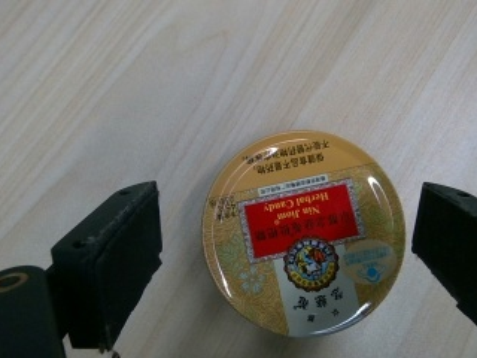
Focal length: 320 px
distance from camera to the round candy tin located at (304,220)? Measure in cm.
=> It's about 11.1 centimeters away.
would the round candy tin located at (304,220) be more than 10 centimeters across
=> nope
